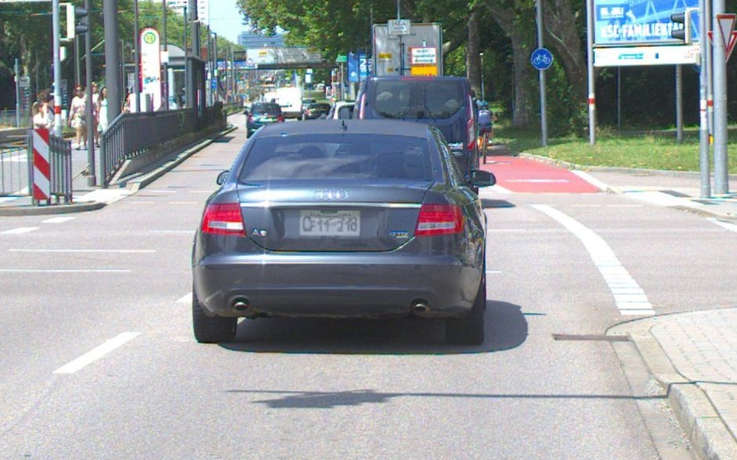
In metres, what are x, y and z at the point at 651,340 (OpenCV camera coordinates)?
(1.86, 0.73, 17.66)

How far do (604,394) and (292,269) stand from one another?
90.5 inches

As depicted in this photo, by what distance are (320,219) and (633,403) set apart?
270 centimetres

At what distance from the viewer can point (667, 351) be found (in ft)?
55.0

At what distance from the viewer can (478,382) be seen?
1486 centimetres

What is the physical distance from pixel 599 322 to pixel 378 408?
558 cm

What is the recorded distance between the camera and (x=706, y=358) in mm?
16216

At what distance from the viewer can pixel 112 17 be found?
4892 cm

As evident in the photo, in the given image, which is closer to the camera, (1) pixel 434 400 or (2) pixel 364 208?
(1) pixel 434 400

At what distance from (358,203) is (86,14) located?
29462 mm

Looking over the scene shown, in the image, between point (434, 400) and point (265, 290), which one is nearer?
point (434, 400)

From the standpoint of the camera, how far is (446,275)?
1576cm

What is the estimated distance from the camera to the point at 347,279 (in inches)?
617

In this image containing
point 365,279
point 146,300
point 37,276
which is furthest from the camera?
point 37,276

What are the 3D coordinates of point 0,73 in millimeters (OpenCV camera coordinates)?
(-5171, -2185, 37692)

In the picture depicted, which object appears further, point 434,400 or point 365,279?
point 365,279

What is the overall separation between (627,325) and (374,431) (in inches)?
250

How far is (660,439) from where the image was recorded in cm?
1233

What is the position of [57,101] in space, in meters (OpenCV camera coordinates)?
(-5.02, -2.06, 43.28)

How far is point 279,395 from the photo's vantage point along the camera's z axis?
14.2 m

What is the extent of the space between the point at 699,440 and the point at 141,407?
114 inches

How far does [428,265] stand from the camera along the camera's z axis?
15.7 m

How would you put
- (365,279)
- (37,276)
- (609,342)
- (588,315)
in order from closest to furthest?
(365,279)
(609,342)
(588,315)
(37,276)
